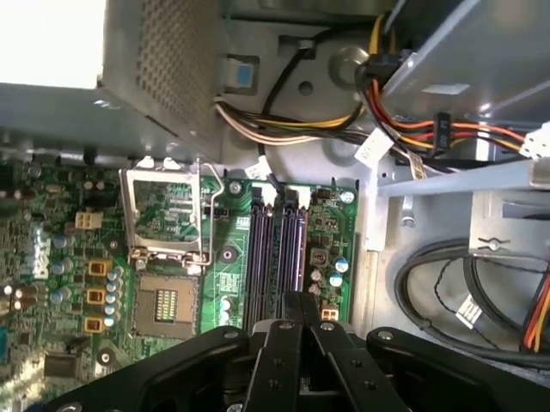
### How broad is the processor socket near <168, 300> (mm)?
~40 millimeters

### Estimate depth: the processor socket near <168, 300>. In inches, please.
~8.7 inches

